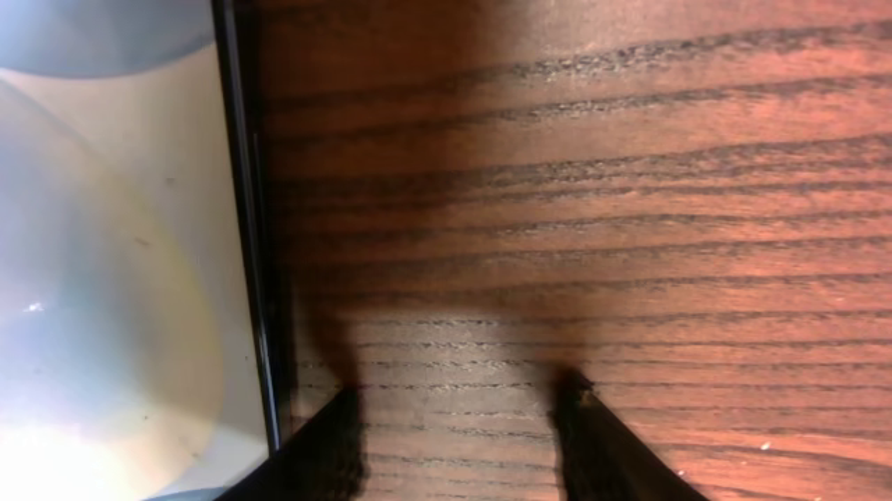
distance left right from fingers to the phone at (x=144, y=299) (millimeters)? left by 56
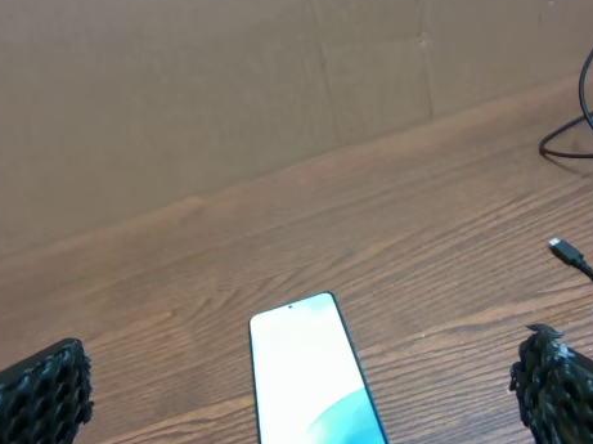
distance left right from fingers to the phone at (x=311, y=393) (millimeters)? right by 14
